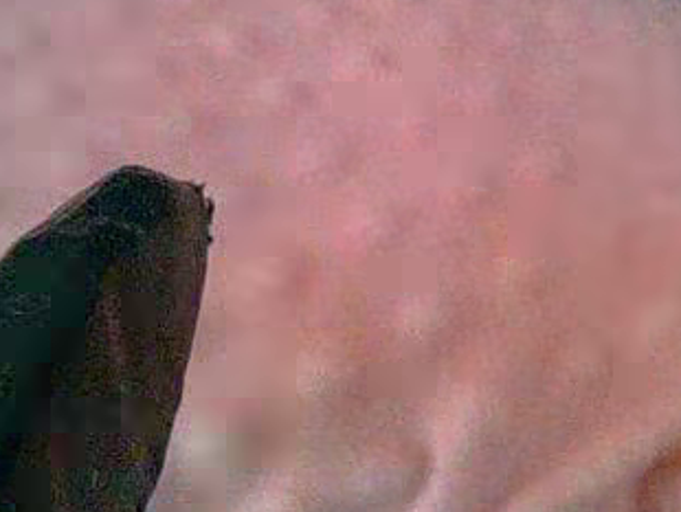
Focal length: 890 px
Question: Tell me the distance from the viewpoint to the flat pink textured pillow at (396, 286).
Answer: ~14.4 centimeters

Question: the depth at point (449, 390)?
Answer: ~13.8 centimeters

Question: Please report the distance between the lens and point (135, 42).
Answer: ~17.4 centimeters

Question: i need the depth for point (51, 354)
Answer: ~6.9 centimeters

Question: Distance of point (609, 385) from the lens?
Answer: ~14.2 centimeters

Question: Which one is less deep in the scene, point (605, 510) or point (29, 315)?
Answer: point (29, 315)

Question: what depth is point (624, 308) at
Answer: ~14.8 centimeters

